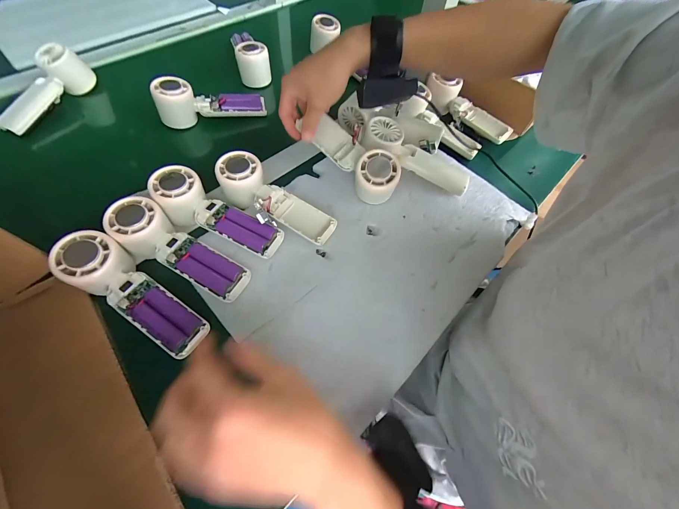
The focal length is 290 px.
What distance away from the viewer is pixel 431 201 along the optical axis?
1.333ft

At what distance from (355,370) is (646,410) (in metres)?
0.204

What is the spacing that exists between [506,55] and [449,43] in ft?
0.205

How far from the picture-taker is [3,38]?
0.546 m

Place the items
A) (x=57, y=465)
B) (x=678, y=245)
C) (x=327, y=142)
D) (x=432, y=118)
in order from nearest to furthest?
(x=678, y=245) < (x=57, y=465) < (x=327, y=142) < (x=432, y=118)

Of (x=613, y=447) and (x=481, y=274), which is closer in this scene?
(x=613, y=447)

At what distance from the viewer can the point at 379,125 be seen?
0.393 meters

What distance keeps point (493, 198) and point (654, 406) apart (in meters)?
0.327

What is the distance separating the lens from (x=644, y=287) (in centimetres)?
16.8

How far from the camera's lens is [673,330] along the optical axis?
14.7cm

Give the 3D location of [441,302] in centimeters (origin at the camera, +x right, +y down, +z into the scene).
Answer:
(11.8, 5.5, 33.0)

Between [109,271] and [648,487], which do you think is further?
[109,271]

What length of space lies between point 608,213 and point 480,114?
347 mm

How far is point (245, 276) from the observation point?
0.319 m

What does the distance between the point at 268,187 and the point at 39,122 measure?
40.3 centimetres

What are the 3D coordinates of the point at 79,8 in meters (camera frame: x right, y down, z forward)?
(-0.555, -0.524, 0.611)

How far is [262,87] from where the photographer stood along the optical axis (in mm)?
528

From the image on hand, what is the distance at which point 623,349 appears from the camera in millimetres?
161

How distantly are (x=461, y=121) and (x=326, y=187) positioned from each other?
27.1 centimetres

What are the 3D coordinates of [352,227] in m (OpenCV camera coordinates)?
(0.018, -0.037, 0.381)

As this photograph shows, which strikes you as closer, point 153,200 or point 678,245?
point 678,245

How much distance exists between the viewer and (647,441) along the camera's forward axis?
0.135 metres

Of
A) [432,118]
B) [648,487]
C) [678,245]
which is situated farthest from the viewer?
[432,118]
